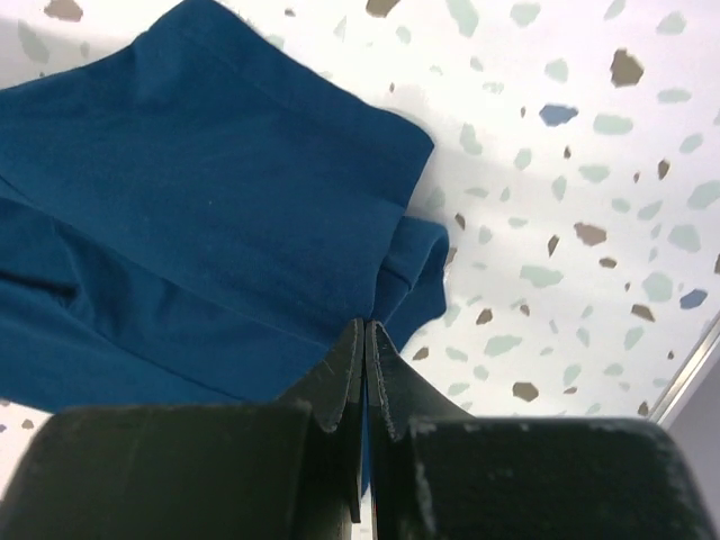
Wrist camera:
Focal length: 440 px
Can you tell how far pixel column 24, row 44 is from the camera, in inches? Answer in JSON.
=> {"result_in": 9.6}
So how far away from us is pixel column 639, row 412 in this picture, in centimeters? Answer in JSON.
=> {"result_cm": 30.5}
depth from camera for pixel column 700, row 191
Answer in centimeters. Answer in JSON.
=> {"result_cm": 24.9}
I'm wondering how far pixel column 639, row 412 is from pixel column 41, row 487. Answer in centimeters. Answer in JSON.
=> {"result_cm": 35.6}
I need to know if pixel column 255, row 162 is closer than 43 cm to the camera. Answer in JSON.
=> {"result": true}
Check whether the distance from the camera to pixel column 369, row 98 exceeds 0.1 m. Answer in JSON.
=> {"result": true}
